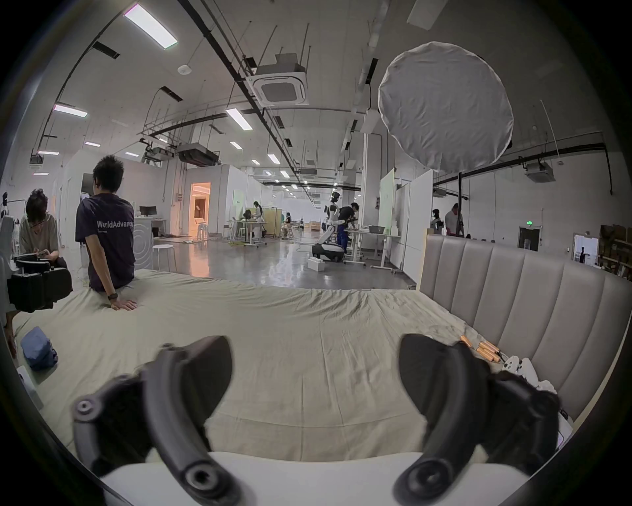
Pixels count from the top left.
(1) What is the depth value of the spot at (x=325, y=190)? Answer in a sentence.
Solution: From the look of it, the spot at (x=325, y=190) is 6.99 metres from the camera.
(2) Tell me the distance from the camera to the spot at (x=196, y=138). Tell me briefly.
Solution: The spot at (x=196, y=138) is at a depth of 5.38 metres.
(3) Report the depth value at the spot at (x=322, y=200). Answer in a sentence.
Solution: Measured from the camera, the spot at (x=322, y=200) is 6.99 metres away.
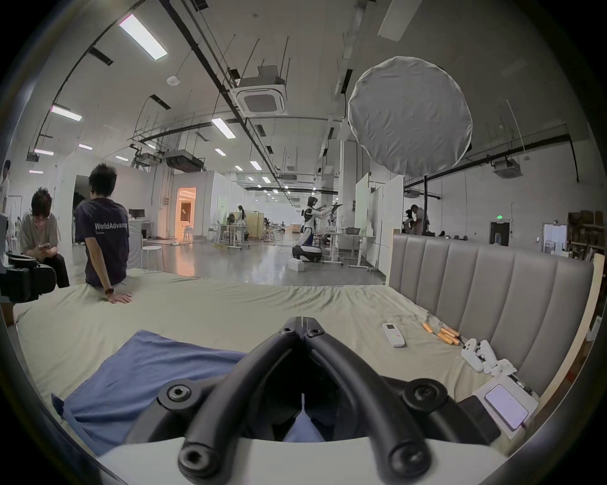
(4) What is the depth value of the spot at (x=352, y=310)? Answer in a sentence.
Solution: From the look of it, the spot at (x=352, y=310) is 0.76 metres from the camera.
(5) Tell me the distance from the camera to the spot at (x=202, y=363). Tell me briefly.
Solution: The spot at (x=202, y=363) is at a depth of 0.35 metres.
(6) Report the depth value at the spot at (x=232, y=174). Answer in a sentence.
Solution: Measured from the camera, the spot at (x=232, y=174) is 7.38 metres away.
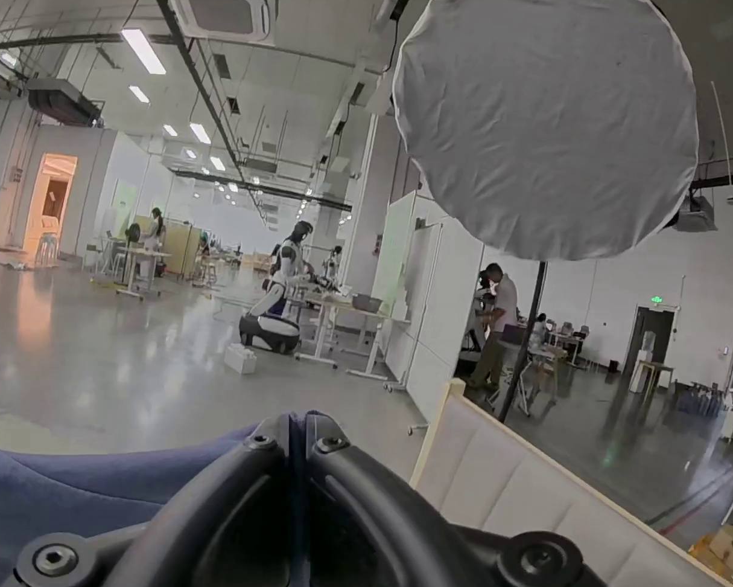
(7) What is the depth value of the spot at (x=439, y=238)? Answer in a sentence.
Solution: From the look of it, the spot at (x=439, y=238) is 3.42 metres from the camera.
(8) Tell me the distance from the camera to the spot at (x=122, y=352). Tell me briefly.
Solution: The spot at (x=122, y=352) is at a depth of 2.49 metres.
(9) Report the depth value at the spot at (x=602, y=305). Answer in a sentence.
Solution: Measured from the camera, the spot at (x=602, y=305) is 6.74 metres away.
